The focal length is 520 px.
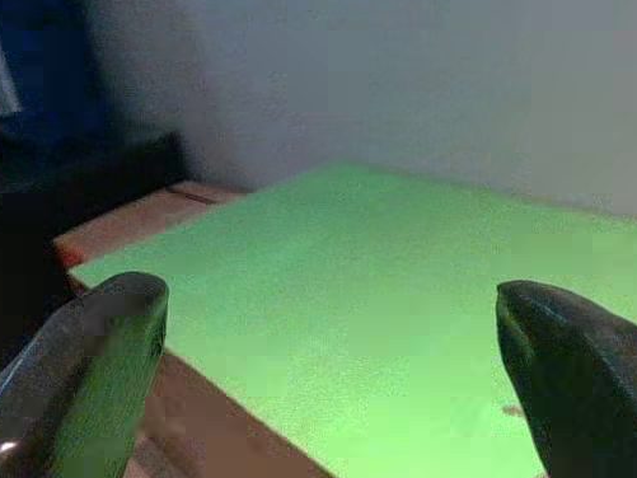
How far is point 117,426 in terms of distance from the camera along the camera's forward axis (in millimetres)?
77

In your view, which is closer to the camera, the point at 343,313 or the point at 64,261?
the point at 343,313

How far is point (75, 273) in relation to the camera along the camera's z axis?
56.3 centimetres

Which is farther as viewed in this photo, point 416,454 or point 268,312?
point 268,312

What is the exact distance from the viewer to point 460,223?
630 millimetres

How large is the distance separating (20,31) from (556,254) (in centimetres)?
101.2

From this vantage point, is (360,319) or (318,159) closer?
(360,319)

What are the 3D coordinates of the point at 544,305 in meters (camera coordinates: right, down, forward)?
(0.038, 0.011, 0.087)

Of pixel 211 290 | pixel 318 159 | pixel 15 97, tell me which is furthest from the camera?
pixel 15 97

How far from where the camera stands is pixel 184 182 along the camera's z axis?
3.459ft

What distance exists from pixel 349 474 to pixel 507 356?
0.863ft

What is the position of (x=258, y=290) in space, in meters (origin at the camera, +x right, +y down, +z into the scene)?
(-0.061, 0.054, 0.525)

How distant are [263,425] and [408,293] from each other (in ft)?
0.68

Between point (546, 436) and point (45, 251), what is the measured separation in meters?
0.96

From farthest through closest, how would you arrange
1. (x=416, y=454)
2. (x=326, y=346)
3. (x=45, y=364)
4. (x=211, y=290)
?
(x=211, y=290), (x=326, y=346), (x=416, y=454), (x=45, y=364)

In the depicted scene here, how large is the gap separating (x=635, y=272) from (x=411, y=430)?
1.015 ft

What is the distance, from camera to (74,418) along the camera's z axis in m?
0.06

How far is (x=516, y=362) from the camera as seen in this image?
0.10 m

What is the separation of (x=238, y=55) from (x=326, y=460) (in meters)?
0.71

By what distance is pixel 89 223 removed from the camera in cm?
92.0

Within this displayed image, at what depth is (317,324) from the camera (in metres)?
0.47

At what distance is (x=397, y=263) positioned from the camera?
21.90 inches

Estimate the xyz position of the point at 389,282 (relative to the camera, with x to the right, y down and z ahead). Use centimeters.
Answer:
(7.2, 4.5, 52.5)
